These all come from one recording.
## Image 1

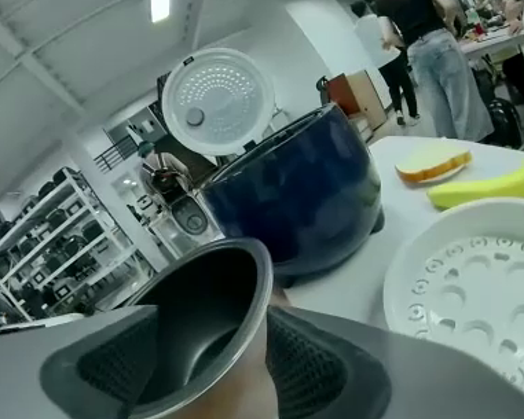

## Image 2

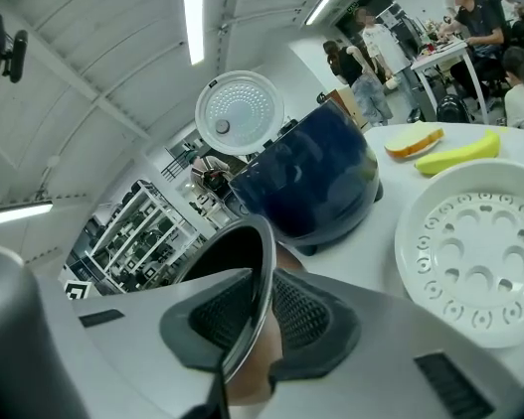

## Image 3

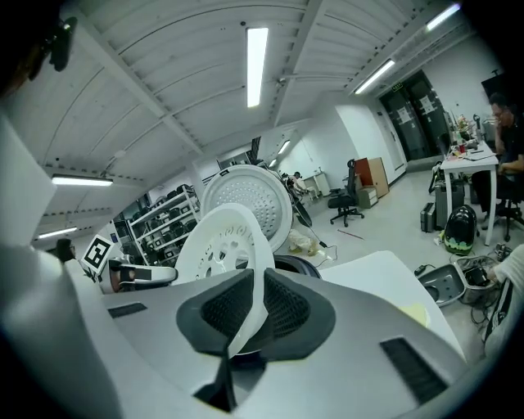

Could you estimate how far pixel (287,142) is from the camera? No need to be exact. ~429 centimeters
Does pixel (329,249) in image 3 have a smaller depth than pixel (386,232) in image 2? no
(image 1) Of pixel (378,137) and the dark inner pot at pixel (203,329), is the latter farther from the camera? no
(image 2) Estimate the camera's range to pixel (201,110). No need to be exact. ~38 centimeters
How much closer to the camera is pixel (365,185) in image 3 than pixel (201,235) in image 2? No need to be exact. 75 centimeters
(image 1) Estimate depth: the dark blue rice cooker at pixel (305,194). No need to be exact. ~26 centimeters
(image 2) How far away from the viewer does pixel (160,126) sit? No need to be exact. ~245 centimeters
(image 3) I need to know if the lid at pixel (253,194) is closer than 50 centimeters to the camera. yes
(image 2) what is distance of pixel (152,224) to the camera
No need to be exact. ~251 centimeters
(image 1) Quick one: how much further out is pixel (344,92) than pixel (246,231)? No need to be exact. ~252 centimeters
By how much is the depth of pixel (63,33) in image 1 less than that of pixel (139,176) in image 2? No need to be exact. 172 centimeters
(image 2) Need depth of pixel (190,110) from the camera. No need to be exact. ~257 centimeters
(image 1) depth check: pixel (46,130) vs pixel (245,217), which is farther pixel (46,130)
